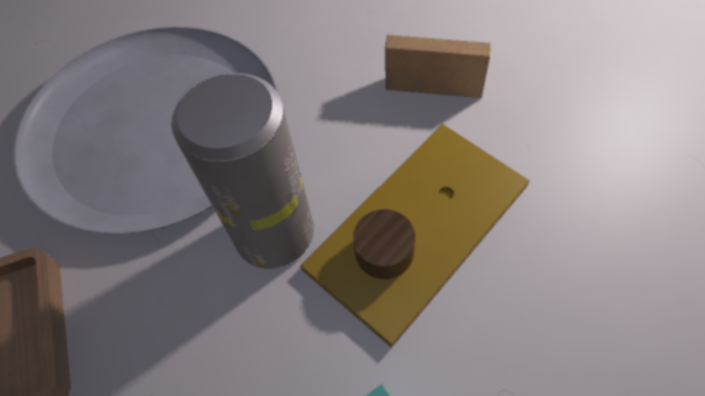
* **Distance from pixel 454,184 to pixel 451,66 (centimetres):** 9.0cm
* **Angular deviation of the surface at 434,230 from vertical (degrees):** 90 deg
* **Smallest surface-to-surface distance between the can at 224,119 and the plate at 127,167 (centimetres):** 1.0cm
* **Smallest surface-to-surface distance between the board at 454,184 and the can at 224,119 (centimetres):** 0.5cm
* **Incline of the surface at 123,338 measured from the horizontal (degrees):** 0 deg
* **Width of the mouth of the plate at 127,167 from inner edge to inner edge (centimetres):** 18.6cm
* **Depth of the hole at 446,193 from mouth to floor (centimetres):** 0.4cm
